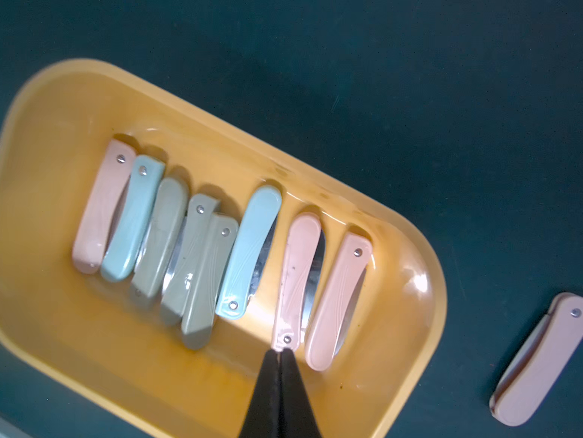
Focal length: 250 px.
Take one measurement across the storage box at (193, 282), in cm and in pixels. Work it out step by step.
True size ≈ 16.5 cm
Endpoints: (122, 417), (267, 144)
Apparent size = √((267 − 122)² + (417 − 144)²) = 309 px
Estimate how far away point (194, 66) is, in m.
0.18
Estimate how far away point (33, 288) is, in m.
0.17
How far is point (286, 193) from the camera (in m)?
0.18
